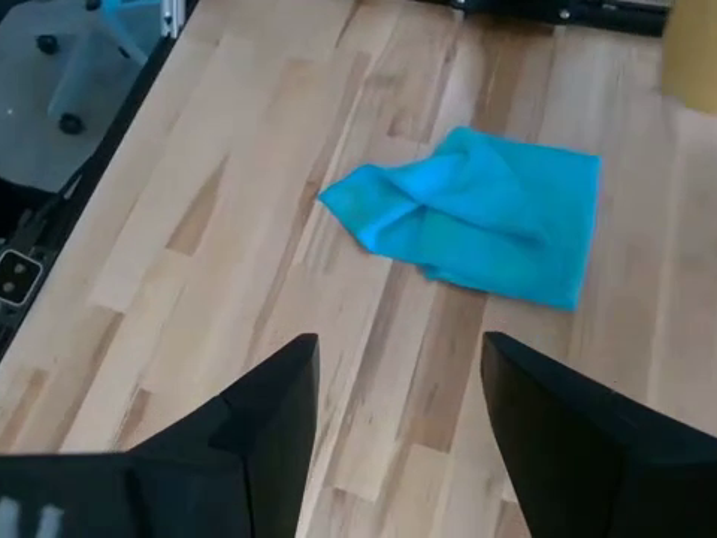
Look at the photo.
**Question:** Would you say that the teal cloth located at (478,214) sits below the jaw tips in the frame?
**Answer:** No.

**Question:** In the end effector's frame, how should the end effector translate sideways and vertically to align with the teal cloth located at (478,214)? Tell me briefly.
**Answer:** You'd move 9.1 centimeters to the right and 4.7 centimeters down.

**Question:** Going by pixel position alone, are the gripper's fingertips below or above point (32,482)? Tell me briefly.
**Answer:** In the image, the gripper's fingertips are above point (32,482).

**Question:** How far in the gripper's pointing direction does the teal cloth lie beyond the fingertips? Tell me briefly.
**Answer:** Still 31.4 centimeters.

